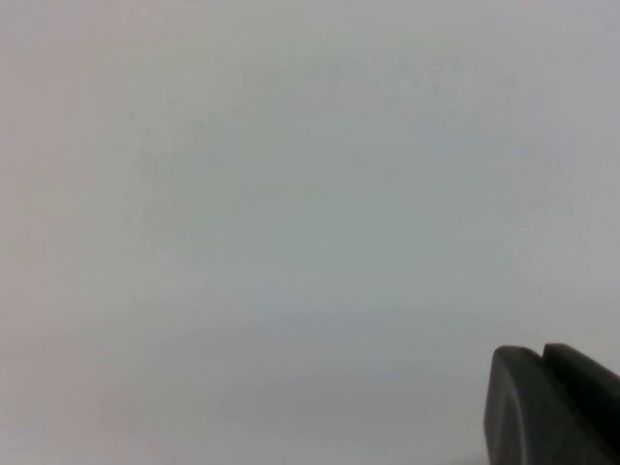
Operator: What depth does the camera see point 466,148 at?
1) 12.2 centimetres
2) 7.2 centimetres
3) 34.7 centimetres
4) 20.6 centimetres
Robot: 3)
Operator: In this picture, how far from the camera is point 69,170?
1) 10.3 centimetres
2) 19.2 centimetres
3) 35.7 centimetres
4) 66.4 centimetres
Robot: 3)
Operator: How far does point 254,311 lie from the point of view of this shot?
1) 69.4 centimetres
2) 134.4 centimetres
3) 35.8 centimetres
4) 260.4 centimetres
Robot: 3)
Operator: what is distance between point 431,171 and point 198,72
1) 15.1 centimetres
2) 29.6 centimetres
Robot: 1)
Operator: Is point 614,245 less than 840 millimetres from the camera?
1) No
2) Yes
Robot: 2)
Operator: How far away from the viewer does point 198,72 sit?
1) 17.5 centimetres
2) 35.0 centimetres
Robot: 2)
